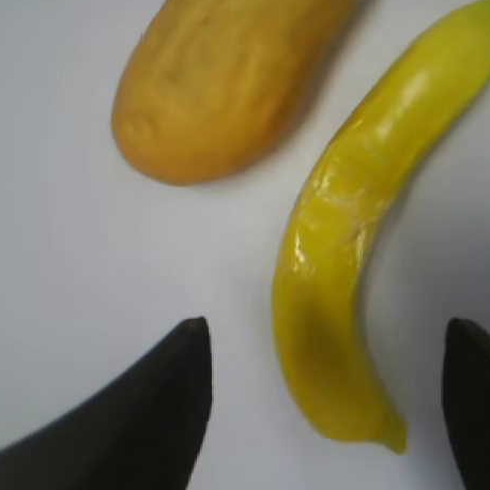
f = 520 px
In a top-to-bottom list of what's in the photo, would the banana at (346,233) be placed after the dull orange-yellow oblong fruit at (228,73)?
Yes
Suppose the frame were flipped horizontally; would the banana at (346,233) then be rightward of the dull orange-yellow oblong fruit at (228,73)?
No
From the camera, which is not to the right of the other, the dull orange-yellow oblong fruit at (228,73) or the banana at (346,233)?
The dull orange-yellow oblong fruit
